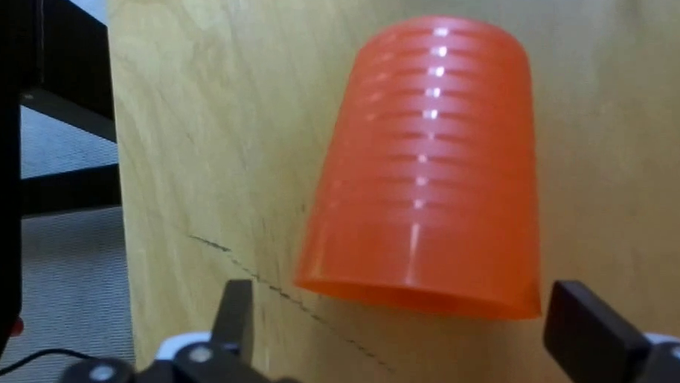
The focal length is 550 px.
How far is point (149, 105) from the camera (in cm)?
25.7
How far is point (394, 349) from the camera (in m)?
0.21
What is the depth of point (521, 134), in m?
0.16
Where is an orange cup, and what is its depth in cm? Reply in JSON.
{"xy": [422, 163], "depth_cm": 14.7}
